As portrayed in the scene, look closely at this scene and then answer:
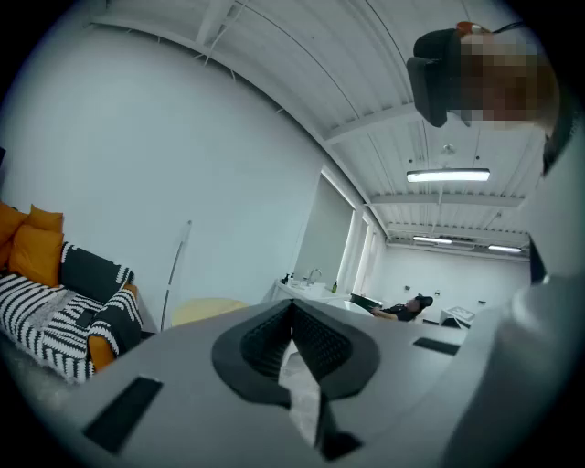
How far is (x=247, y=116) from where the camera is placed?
1066mm

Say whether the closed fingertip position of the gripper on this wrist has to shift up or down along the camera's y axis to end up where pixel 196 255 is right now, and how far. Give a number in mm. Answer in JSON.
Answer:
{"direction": "down", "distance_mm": 116}

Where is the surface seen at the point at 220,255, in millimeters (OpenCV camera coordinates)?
(-589, 182, 1057)

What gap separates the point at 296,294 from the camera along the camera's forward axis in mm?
1200

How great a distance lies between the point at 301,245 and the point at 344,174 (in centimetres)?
149.2

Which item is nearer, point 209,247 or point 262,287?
point 209,247

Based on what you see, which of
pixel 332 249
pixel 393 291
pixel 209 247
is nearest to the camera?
pixel 209 247

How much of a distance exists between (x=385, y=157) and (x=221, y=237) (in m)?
2.269

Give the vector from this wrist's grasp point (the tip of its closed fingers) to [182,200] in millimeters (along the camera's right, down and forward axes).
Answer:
(-806, -292, 726)

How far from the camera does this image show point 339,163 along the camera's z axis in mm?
1834

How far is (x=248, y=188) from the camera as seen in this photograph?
3.843 ft

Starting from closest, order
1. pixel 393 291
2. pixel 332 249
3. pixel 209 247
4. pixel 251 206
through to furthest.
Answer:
pixel 209 247
pixel 251 206
pixel 332 249
pixel 393 291

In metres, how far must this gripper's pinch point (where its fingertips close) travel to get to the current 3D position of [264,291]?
1.391

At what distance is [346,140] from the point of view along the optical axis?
158.2cm

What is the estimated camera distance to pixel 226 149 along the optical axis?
0.998 meters

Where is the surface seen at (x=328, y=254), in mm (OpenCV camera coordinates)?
(592, 345, 2190)

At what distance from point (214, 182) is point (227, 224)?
356 mm

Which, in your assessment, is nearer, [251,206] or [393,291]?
[251,206]

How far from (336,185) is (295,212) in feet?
3.523

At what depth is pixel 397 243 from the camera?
12.654 feet

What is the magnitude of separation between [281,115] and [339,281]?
282.5cm

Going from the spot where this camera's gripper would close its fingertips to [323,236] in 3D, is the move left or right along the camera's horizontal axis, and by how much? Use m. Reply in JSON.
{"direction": "right", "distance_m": 0.457}

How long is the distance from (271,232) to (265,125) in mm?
1123

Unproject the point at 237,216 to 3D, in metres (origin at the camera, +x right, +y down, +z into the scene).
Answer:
(-0.470, -0.148, 1.129)

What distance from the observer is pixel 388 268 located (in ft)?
12.817

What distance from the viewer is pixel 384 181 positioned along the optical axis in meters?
2.086
